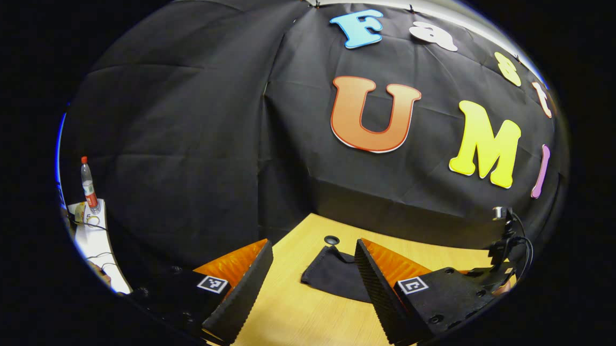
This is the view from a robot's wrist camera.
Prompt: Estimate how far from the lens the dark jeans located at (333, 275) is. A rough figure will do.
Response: About 35 centimeters.

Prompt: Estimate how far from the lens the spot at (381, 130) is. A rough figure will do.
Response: About 51 centimeters.

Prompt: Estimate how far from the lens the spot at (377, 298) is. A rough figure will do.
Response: About 7 centimeters.

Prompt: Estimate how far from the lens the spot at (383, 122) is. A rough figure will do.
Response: About 50 centimeters.

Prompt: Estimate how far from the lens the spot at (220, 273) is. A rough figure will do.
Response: About 8 centimeters.

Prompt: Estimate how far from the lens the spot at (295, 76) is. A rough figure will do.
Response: About 57 centimeters.

